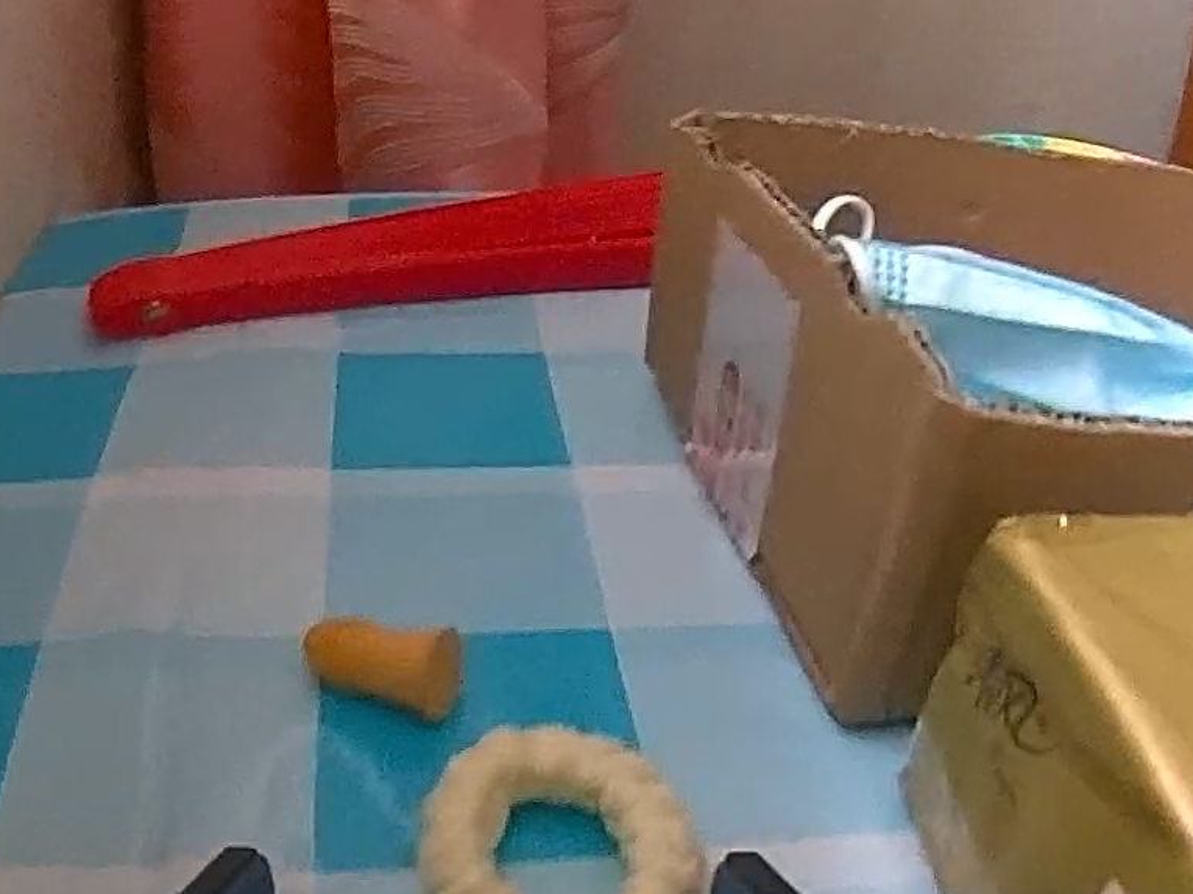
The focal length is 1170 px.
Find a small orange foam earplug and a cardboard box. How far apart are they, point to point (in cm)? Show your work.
Small orange foam earplug: at (409, 666), depth ~ 19.4 cm
Cardboard box: at (860, 484), depth ~ 18.1 cm
Offset in the image plane ~ 7.9 cm
Depth offset = 19.4 - 18.1 = 1.3 cm
Straight-line distance = sqrt(offset in the image plane**2 + depth offset**2) = sqrt(7.9**2 + 1.3**2) = 8.0 cm
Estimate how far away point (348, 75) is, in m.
0.455
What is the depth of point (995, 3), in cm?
95.6
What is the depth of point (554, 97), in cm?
52.7
